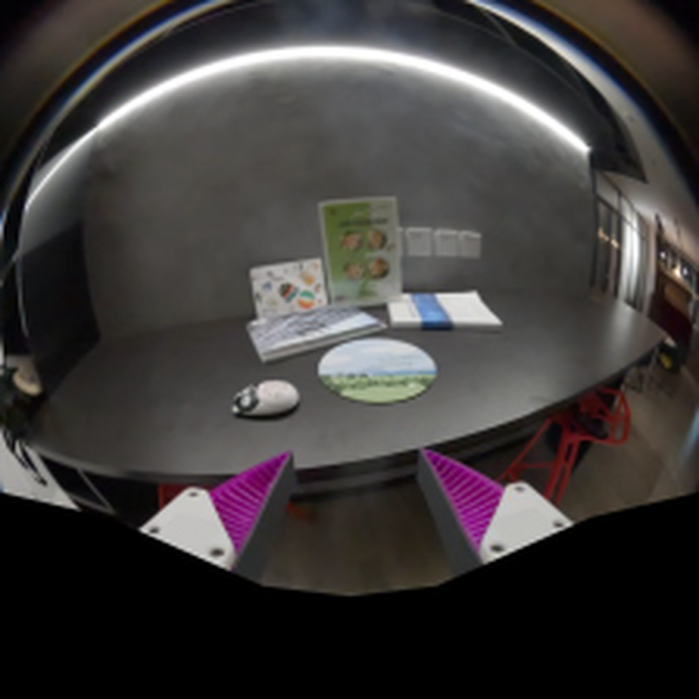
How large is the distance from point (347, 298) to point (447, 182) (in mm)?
526

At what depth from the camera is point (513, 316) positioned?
2.400 feet

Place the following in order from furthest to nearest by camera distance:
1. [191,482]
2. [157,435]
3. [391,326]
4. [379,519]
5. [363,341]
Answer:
[379,519]
[391,326]
[363,341]
[157,435]
[191,482]

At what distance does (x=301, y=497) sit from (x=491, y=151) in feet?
5.897

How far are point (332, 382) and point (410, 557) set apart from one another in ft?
3.334

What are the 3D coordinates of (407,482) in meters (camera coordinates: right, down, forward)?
(0.311, 0.726, 1.339)

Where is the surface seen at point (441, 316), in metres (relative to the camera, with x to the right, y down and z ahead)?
(0.238, -0.083, 0.680)

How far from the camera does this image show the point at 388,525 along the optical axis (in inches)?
43.07

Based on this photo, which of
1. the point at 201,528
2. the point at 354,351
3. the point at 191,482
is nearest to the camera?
the point at 201,528

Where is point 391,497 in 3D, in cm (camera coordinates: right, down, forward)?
(21.5, 77.1, 125.3)

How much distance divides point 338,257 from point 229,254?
0.332 metres

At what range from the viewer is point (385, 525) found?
3.590 feet

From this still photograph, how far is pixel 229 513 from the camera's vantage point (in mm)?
86

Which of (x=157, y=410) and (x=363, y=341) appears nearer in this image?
(x=157, y=410)

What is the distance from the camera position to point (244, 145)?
1.932 feet

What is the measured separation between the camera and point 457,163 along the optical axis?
2.349ft

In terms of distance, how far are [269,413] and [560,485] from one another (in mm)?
1443

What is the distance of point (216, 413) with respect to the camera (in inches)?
15.66

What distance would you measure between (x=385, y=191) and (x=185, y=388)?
2.482 ft

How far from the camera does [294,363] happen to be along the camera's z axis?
21.30 inches

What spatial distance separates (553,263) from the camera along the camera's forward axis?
945mm

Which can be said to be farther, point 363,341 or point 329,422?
point 363,341
